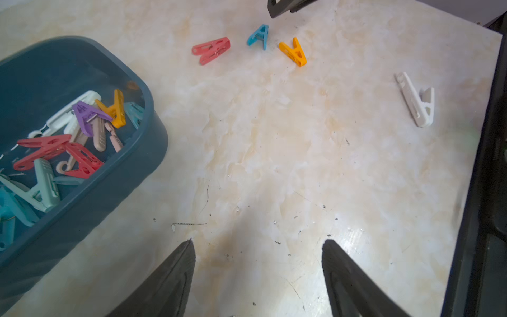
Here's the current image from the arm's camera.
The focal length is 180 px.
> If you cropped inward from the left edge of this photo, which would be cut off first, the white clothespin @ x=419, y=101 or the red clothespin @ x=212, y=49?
the red clothespin
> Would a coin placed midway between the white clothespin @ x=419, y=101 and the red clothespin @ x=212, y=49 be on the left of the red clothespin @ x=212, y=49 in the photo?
no
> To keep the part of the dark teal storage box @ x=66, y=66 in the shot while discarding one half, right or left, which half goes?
right
